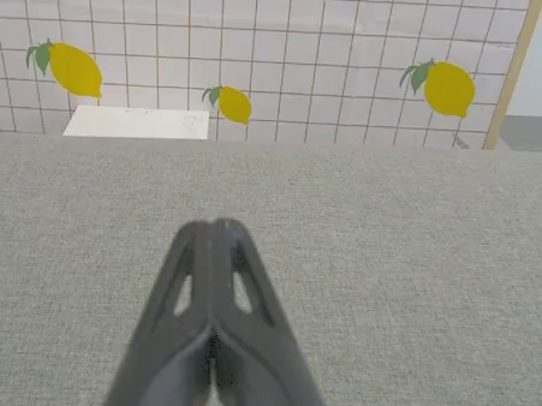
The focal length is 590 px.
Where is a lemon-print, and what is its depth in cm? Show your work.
Pixel: (77, 72)
Edges: (36, 44), (100, 88)
Apparent size = √((100 - 36)² + (88 - 44)²) = 78 px
Real size ≈ 12.0 cm
Distance = focal length · real size / apparent size = 590 · 12.0 / 78 = 90.8 cm
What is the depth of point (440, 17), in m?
0.863
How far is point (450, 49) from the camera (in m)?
0.888
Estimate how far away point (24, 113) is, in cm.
100.5
